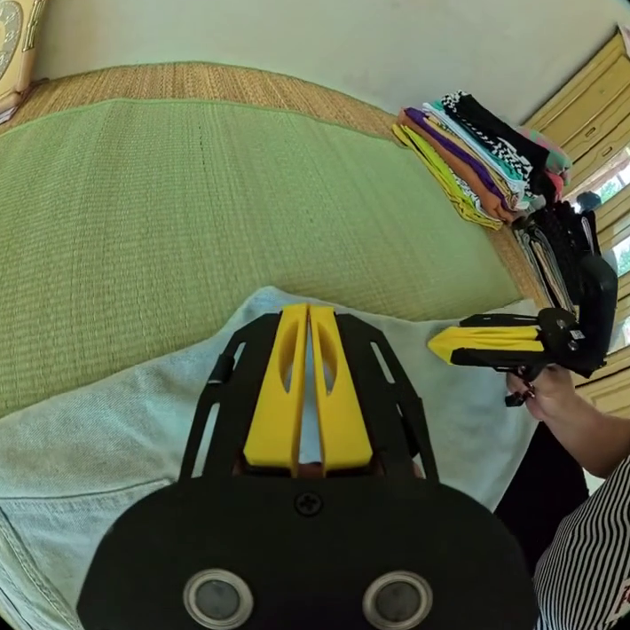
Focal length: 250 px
<question>Judging from the image, how far is pixel (161, 481) from pixel (396, 211)? Measure in cm. A rough figure will do.</question>
<answer>55 cm</answer>
<question>How far back from the lens is pixel (158, 152)? Measure in cm. A rough figure will do.</question>
<answer>29 cm</answer>
<question>What distance separates pixel (260, 194) from the camera? Measure in cm. A rough figure will do.</question>
<answer>34 cm</answer>
